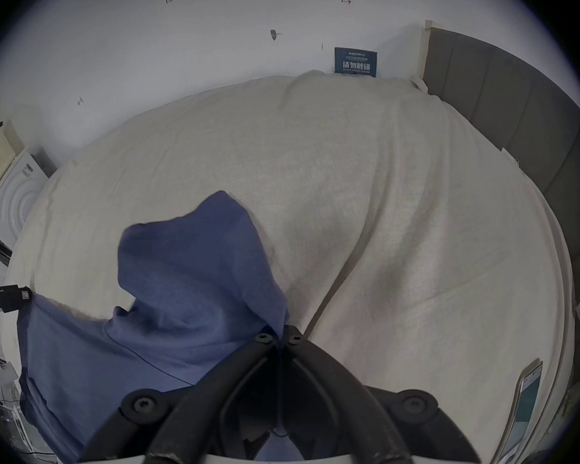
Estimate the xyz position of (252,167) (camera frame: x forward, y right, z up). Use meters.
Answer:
(0.227, -0.046, 0.080)

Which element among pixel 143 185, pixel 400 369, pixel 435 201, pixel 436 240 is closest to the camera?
pixel 400 369

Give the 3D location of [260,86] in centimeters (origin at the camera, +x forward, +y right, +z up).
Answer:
(46.4, -8.0, 43.1)

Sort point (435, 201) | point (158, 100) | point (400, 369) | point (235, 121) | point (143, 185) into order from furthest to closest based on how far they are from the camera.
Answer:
1. point (158, 100)
2. point (235, 121)
3. point (143, 185)
4. point (435, 201)
5. point (400, 369)

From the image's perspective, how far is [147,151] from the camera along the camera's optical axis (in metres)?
0.305

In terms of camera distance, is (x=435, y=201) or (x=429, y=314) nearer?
(x=429, y=314)

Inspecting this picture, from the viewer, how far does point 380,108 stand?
31.7cm

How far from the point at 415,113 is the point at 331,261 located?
402 mm

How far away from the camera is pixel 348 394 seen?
0.047 m

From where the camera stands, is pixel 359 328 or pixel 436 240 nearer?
pixel 359 328

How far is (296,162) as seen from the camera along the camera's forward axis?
224mm

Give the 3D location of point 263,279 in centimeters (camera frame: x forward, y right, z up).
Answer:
(14.2, -2.0, -3.6)

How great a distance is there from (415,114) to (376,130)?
0.176m

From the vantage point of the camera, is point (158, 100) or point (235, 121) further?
point (158, 100)

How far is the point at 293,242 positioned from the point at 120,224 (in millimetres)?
241

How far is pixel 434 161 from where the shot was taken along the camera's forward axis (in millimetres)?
209

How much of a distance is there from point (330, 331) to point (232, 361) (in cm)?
7.8

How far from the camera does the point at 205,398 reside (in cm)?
4.2

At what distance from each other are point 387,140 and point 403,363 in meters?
0.268

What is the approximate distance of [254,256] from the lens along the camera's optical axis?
6.01 inches

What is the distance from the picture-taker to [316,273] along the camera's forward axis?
14.6 centimetres

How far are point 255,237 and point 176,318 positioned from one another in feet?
0.323

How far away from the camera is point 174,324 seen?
0.426ft
